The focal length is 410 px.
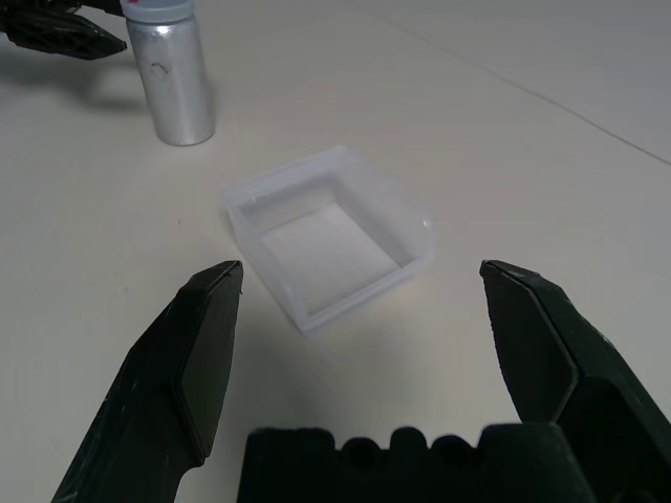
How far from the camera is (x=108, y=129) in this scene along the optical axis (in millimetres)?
363

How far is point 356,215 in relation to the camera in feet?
0.96

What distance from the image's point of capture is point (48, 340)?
0.22 m

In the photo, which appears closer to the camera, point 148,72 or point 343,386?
point 343,386

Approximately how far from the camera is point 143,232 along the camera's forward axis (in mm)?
279

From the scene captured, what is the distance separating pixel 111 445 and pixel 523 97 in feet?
1.50

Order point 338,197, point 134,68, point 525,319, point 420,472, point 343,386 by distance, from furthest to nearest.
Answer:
point 134,68 → point 338,197 → point 343,386 → point 525,319 → point 420,472

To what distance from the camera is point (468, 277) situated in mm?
260

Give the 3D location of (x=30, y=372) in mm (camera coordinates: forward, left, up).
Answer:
(208, 153, -62)

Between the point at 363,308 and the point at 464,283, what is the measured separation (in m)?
0.07

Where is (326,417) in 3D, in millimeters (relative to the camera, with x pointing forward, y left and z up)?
(199, 2, -81)

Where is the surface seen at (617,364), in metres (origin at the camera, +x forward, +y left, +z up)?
(0.076, -0.054, -0.021)

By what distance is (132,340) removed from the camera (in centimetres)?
22.4

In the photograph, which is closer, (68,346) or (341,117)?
(68,346)

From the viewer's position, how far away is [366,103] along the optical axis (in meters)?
0.40

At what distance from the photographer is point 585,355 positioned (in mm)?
79

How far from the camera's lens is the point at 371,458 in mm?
61

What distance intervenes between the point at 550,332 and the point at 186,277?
0.708ft

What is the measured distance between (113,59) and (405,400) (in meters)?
0.47

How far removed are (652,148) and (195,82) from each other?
0.39 metres

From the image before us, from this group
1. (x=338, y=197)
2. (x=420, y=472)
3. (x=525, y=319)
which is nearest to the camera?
(x=420, y=472)

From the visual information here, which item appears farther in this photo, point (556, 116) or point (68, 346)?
point (556, 116)

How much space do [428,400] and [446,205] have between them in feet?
0.49
